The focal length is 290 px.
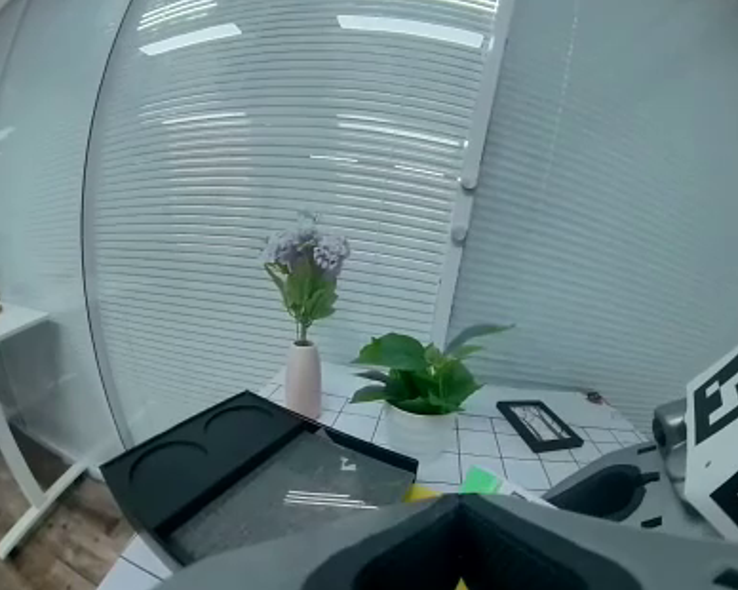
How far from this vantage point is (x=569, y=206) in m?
0.54

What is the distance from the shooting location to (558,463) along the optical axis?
33.4 centimetres

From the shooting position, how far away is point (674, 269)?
0.49m

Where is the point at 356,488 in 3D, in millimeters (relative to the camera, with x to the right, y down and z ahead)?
(-21, 184, 245)

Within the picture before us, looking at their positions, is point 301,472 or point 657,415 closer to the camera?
point 657,415

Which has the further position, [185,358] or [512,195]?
[185,358]

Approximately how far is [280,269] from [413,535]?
42.4cm

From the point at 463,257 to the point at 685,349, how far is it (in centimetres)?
74.2

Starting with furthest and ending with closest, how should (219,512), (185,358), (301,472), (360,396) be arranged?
1. (185,358)
2. (360,396)
3. (301,472)
4. (219,512)

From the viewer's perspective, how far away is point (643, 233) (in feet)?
1.66

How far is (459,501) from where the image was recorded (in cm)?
8.1

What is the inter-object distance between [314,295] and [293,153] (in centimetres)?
39.2

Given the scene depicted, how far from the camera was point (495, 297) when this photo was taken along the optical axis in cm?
60.5

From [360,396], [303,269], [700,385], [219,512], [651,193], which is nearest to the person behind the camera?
[700,385]

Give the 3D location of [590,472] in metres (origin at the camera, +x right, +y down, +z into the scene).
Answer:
(0.144, 0.117, 0.129)

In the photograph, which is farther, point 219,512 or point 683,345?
point 683,345

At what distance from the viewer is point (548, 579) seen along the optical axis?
3.8cm

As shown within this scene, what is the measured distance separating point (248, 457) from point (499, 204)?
0.62m

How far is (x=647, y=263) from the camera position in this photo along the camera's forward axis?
0.51m

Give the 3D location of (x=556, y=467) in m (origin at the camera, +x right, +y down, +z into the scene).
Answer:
(0.282, 0.265, 0.327)

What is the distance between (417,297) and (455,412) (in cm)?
34.2

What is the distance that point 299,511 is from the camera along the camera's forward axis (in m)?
0.22

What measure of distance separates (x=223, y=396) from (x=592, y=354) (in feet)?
3.31
